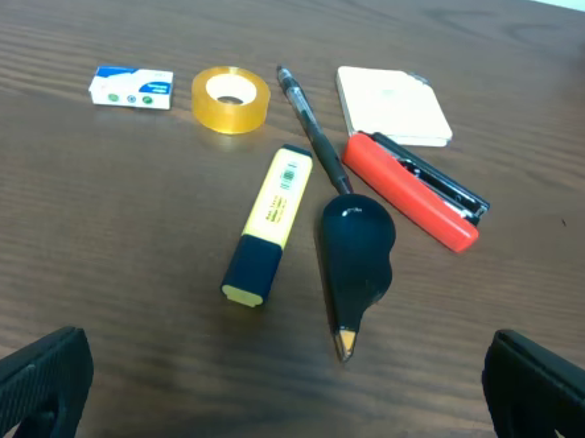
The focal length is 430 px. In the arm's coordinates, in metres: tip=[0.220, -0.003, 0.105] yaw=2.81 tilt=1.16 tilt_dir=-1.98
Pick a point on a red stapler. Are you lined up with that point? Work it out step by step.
Red stapler: at (413, 191)
Where the gripper would land if it went straight down: below the picture
Error right in the picture ≈ 0.100 m
Error up in the picture ≈ 0.145 m
Picture right, in the arm's axes = (cos(yaw), sin(yaw)) = (cos(2.81), sin(2.81)) = (-0.946, 0.326)
Picture up, in the arm's axes = (-sin(yaw), cos(yaw)) = (-0.326, -0.946)
Move = error right · picture right + error up · picture up = 0.100 · (-0.946, 0.326) + 0.145 · (-0.326, -0.946) = (-0.142, -0.105) m
New position = tip + move = (0.220, -0.003) + (-0.142, -0.105) = (0.078, -0.108) m
Length of the move = √((-0.142)² + (-0.105)²) = 0.177 m
Lined up (within 0.02 m)? 0.177 ≥ 0.02, so no
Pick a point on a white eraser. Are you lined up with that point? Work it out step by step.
White eraser: at (132, 89)
Where the gripper would land if it went straight down: below the picture
Error right in the picture ≈ -0.088 m
Error up in the picture ≈ 0.211 m
Picture right, in the arm's axes = (cos(yaw), sin(yaw)) = (cos(2.81), sin(2.81)) = (-0.946, 0.326)
Picture up, in the arm's axes = (-sin(yaw), cos(yaw)) = (-0.326, -0.946)
Move = error right · picture right + error up · picture up = -0.088 · (-0.946, 0.326) + 0.211 · (-0.326, -0.946) = (0.014, -0.228) m
New position = tip + move = (0.220, -0.003) + (0.014, -0.228) = (0.234, -0.231) m
Length of the move = √(0.014² + (-0.228)²) = 0.228 m
Lined up (within 0.02 m)? 0.228 ≥ 0.02, so no
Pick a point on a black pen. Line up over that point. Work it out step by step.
Black pen: at (307, 115)
Where the gripper would land if it went straight down: below the picture
Error right in the picture ≈ 0.035 m
Error up in the picture ≈ 0.216 m
Picture right, in the arm's axes = (cos(yaw), sin(yaw)) = (cos(2.81), sin(2.81)) = (-0.946, 0.326)
Picture up, in the arm's axes = (-sin(yaw), cos(yaw)) = (-0.326, -0.946)
Move = error right · picture right + error up · picture up = 0.035 · (-0.946, 0.326) + 0.216 · (-0.326, -0.946) = (-0.104, -0.193) m
New position = tip + move = (0.220, -0.003) + (-0.104, -0.193) = (0.116, -0.196) m
Length of the move = √((-0.104)² + (-0.193)²) = 0.219 m
Lined up before the move (within 0.02 m)? 0.219 ≥ 0.02, so no
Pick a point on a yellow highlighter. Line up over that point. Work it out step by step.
Yellow highlighter: at (270, 224)
Where the gripper would land if it went straight down: below the picture
Error right in the picture ≈ 0.010 m
Error up in the picture ≈ 0.109 m
Picture right, in the arm's axes = (cos(yaw), sin(yaw)) = (cos(2.81), sin(2.81)) = (-0.946, 0.326)
Picture up, in the arm's axes = (-sin(yaw), cos(yaw)) = (-0.326, -0.946)
Move = error right · picture right + error up · picture up = 0.010 · (-0.946, 0.326) + 0.109 · (-0.326, -0.946) = (-0.045, -0.100) m
New position = tip + move = (0.220, -0.003) + (-0.045, -0.100) = (0.175, -0.103) m
Length of the move = √((-0.045)² + (-0.100)²) = 0.110 m
Lined up before the move (within 0.02 m)? 0.110 ≥ 0.02, so no
